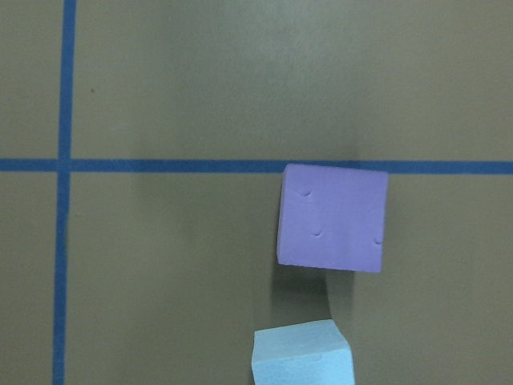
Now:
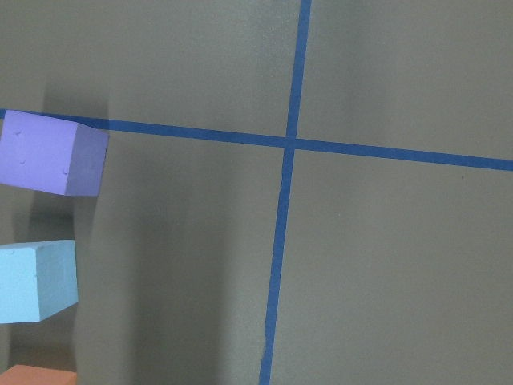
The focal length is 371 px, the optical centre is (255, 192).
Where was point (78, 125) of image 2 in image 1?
[386, 177]
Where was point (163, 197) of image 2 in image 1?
[440, 254]
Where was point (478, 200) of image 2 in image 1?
out of view
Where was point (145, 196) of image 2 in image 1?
[417, 255]
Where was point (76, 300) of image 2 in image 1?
out of view
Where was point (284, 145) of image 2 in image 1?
out of view
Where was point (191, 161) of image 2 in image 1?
[471, 205]
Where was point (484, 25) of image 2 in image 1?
out of view
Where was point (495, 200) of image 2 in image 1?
out of view
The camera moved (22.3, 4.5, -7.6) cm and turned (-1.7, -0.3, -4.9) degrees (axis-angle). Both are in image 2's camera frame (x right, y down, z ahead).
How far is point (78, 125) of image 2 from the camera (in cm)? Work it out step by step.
In image 1: (386, 177)
Lens distortion: small
Corrected for the turn = (386, 177) rotated by (1.7, 0.3, 4.9) degrees = (390, 177)
Parallax in x = 390 - 78 = 312 px
Pixels from centre = 390 - 255 = 135 px
Depth = (focal length * move right - pixels from centre * move ahead) / parallax = (371 * 22.3 - 135 * (-7.6)) / 312 = (8273.3 - (-1026)) / 312 = 9299.3 / 312 = 29.8 cm
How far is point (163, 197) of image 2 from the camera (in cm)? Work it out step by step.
In image 1: (440, 254)
Lens distortion: small
Corrected for the turn = (440, 254) rotated by (1.7, 0.3, 4.9) degrees = (436, 258)
Parallax in x = 436 - 163 = 273 px
Pixels from centre = 436 - 255 = 181 px
Depth = (focal length * move right - pixels from centre * move ahead) / parallax = (371 * 22.3 - 181 * (-7.6)) / 273 = (8273.3 - (-1375.6)) / 273 = 9648.9 / 273 = 35.3 cm
